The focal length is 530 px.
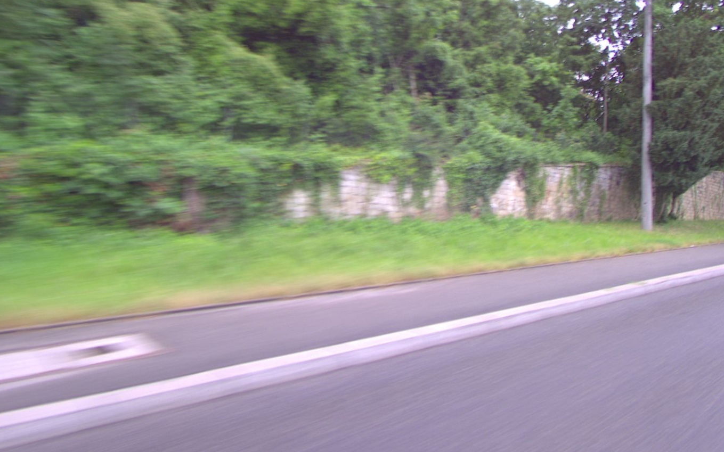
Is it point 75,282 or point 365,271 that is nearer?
point 75,282

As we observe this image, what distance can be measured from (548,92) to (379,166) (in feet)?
50.2

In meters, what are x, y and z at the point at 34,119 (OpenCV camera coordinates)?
(-6.19, -1.95, 10.28)

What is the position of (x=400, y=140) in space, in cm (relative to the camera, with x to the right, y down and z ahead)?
(127, -266, 1702)

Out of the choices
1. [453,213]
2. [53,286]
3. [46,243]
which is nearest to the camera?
[53,286]

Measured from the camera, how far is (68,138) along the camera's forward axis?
10.9 m

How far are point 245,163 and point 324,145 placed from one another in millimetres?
5241

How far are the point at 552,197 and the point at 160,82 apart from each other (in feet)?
48.2

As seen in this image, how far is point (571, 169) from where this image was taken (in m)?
21.5

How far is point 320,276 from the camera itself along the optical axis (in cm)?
836

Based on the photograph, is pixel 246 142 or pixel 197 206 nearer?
pixel 197 206

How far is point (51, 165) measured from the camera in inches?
389

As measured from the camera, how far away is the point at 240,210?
1195cm

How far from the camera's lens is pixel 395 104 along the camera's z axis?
18.7 meters

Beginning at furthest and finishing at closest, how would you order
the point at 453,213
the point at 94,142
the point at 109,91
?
the point at 453,213 → the point at 109,91 → the point at 94,142

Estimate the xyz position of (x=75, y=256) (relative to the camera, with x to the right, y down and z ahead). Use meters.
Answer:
(-4.62, 0.47, 8.85)

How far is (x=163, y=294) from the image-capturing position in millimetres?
7009

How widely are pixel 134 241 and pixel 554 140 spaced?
18285mm

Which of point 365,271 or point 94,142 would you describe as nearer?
point 365,271

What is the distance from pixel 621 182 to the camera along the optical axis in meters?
24.2

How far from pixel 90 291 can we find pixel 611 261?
35.4ft

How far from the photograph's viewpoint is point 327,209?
14.1m

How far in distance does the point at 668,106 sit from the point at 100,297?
22151 mm
